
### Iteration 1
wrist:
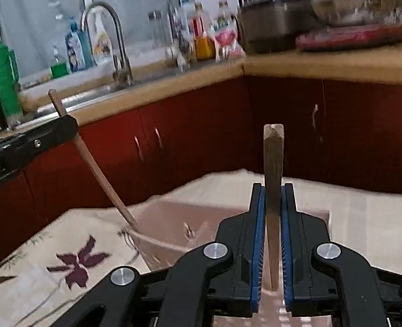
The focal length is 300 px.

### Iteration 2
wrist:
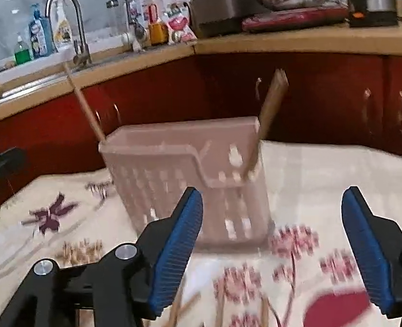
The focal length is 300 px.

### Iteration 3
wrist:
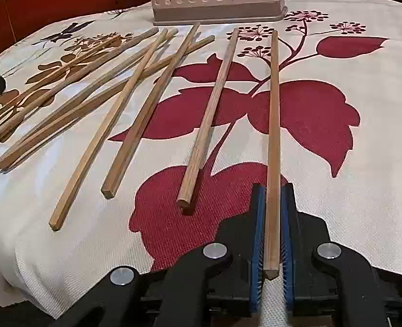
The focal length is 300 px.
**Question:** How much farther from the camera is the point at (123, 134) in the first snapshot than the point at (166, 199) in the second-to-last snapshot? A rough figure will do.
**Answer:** 21 inches

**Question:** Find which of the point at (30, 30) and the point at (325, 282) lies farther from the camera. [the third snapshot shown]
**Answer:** the point at (30, 30)

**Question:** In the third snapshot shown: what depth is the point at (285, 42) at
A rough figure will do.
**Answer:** 11 inches

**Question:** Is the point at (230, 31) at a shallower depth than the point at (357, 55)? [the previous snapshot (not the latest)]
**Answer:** nope

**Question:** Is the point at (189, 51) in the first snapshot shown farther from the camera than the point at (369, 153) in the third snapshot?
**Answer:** yep

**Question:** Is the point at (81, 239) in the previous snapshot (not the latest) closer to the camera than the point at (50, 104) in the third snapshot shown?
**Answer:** nope

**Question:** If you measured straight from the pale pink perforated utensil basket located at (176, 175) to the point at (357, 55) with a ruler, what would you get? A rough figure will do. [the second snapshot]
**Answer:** 19 inches

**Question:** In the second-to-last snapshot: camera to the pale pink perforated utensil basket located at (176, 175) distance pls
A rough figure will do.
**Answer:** 12 inches

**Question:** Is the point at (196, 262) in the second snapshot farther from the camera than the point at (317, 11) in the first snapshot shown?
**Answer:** nope

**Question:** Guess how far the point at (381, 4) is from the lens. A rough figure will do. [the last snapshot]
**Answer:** 13 inches

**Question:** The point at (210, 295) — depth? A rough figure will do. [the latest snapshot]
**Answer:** 3 inches

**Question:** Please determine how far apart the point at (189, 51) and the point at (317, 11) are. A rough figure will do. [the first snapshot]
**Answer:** 26 inches

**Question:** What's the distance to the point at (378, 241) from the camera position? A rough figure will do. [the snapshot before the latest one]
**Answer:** 3 inches

